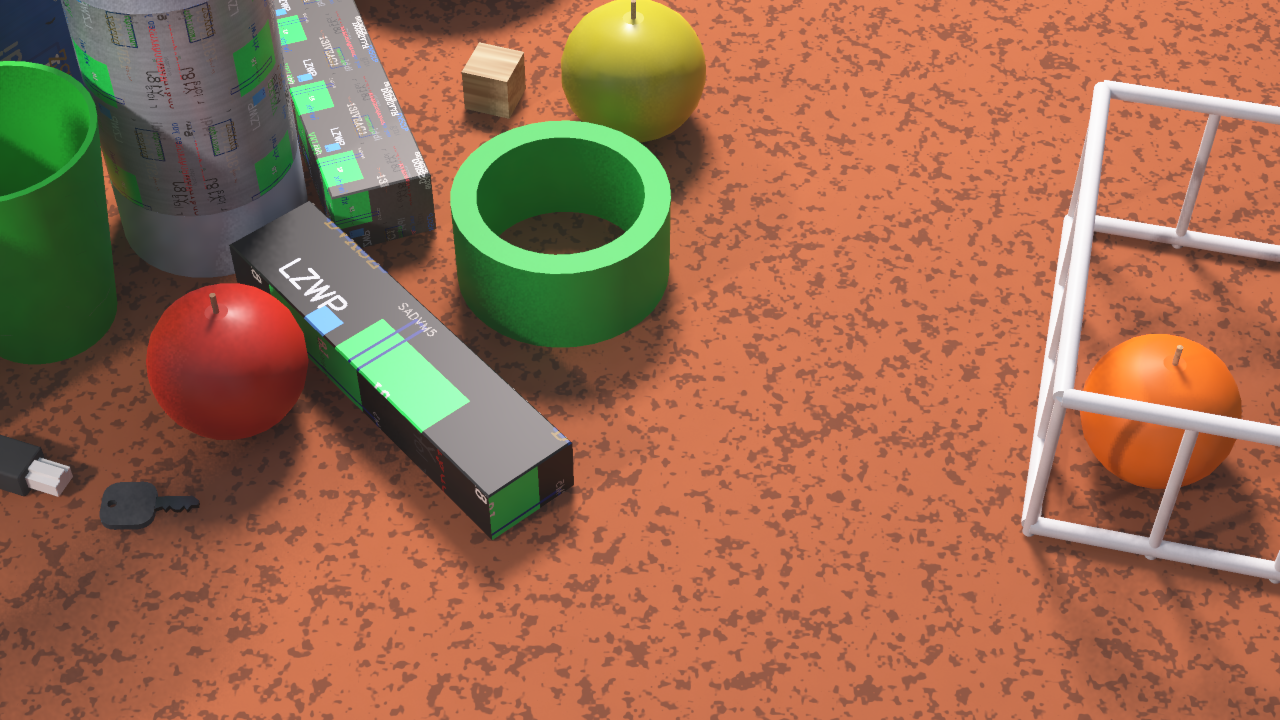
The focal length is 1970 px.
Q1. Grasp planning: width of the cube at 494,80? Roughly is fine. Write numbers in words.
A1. thirty-three millimetres

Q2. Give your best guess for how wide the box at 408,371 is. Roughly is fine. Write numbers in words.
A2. fifty-one millimetres

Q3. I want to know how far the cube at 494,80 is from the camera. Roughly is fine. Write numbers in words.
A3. nine hundred seventy-five millimetres

